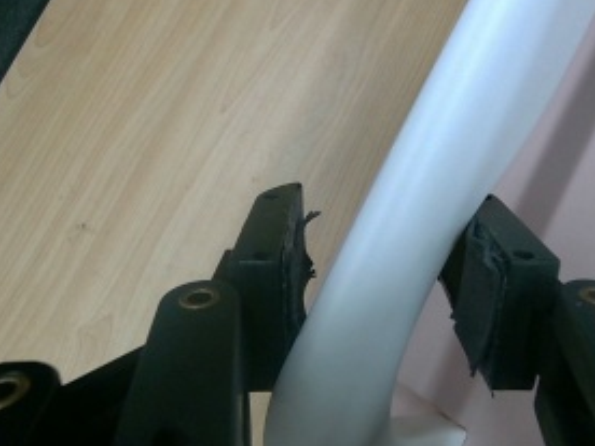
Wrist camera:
is the spot at pixel (x=518, y=326) further away than 60 mm from cam -> Yep
Depth estimate for the spot at pixel (x=50, y=26), please. Reply in plain English. -> That's 403 mm.
What is the depth value of the spot at pixel (x=149, y=145)? Reply in plain English. -> The camera is 369 mm from the spot at pixel (x=149, y=145).
How much distance separates the camera from the spot at pixel (x=341, y=33)? Reply in plain English. -> That's 354 mm.
depth from camera for the spot at pixel (x=190, y=57)
Reply in plain English. -> I'd estimate 374 mm.
Give the depth of the spot at pixel (x=255, y=39) relative to the camera. Reply in plain English. -> About 366 mm from the camera.
